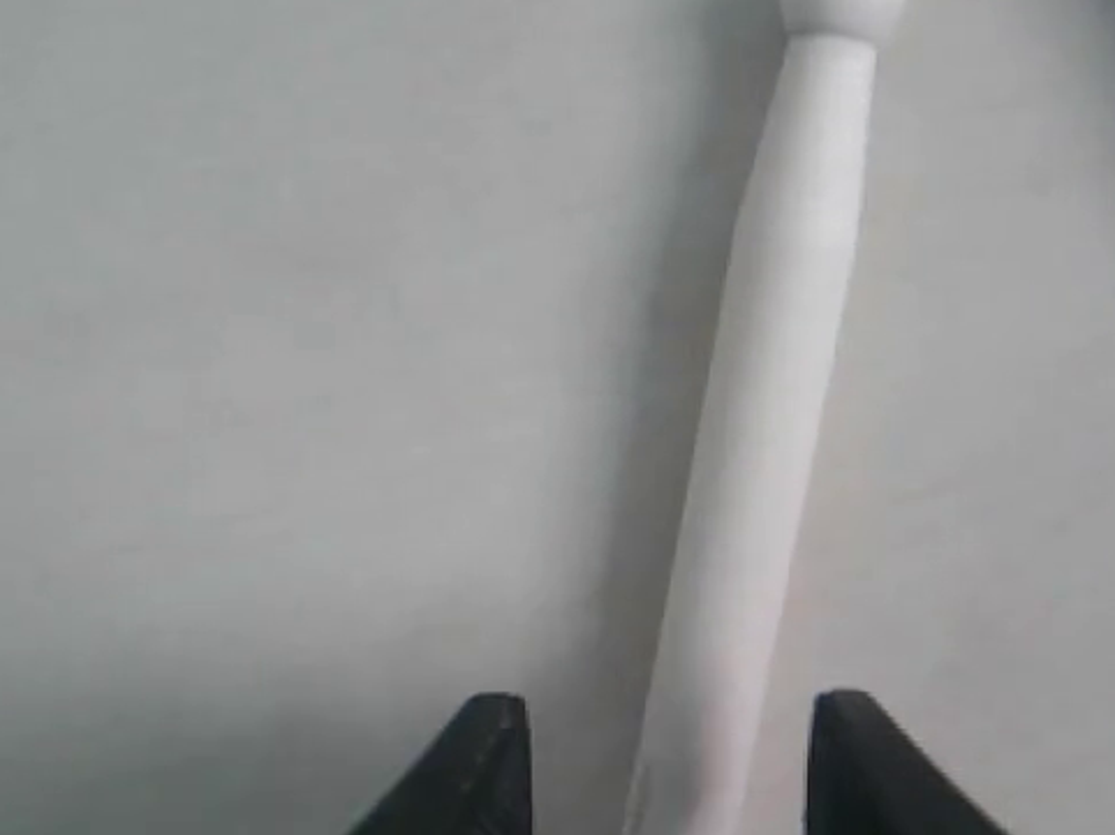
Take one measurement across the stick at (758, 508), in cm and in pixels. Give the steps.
True size ≈ 1.4 cm
Endpoints: (688, 495), (801, 516)
Size in the image = √((801 − 688)² + (516 − 495)²) = 115 px
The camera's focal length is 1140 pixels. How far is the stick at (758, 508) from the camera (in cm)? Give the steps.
Distance = focal length × true size ÷ size in the image = 1140 × 1.4 ÷ 115 = 13.9 cm
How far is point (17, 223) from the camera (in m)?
0.158
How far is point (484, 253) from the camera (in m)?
0.148
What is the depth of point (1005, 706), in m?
0.147
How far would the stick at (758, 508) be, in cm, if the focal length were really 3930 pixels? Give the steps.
Distance = focal length × true size ÷ size in the image = 3930 × 1.4 ÷ 115 = 47.8 cm
